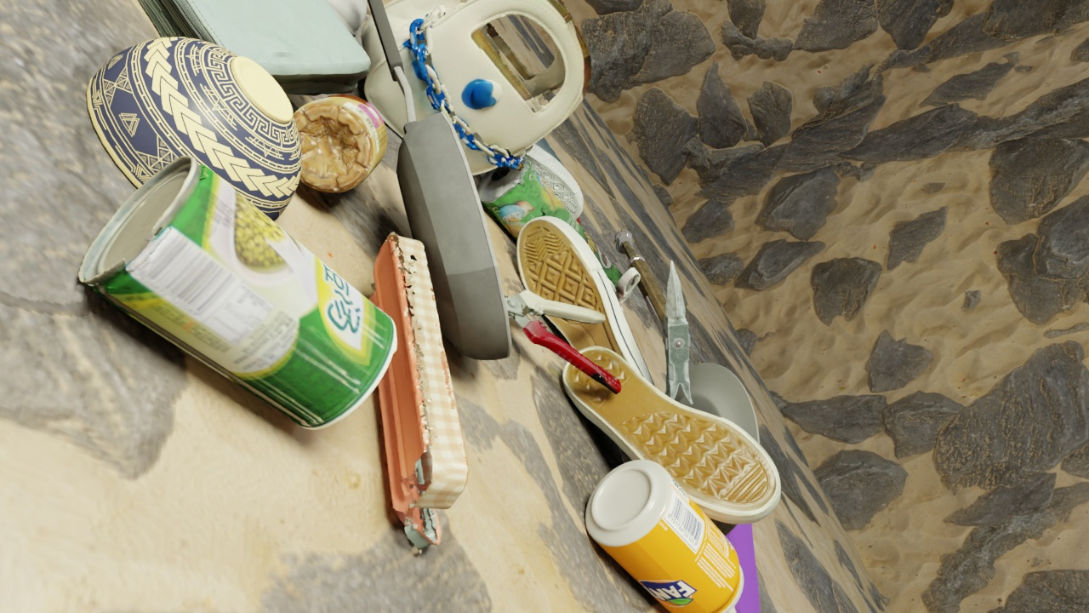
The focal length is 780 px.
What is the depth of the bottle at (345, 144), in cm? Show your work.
Edges: (340, 94), (340, 192)
Real size across the view ≈ 7.1 cm
Size in pixels = 192 - 94 = 98 px
Distance = focal length · real size / size in pixels = 780 · 7.1 / 98 = 56.5 cm
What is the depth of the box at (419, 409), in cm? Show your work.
Edges: (396, 235), (437, 544)
Real size across the view ≈ 17.8 cm
Size in pixels = √((437 - 396)² + (544 - 235)²) = 312 px
Distance = focal length · real size / size in pixels = 780 · 17.8 / 312 = 44.5 cm
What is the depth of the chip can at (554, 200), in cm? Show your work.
Edges: (546, 153), (614, 282)
Real size across the view ≈ 17.4 cm
Size in pixels = √((614 - 546)² + (282 - 153)²) = 146 px
Distance = focal length · real size / size in pixels = 780 · 17.4 / 146 = 93.0 cm
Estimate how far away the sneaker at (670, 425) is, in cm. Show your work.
Edges: (567, 363), (768, 514)
Real size across the view ≈ 23.8 cm
Size in pixels = √((768 - 567)² + (514 - 363)²) = 251 px
Distance = focal length · real size / size in pixels = 780 · 23.8 / 251 = 74.0 cm
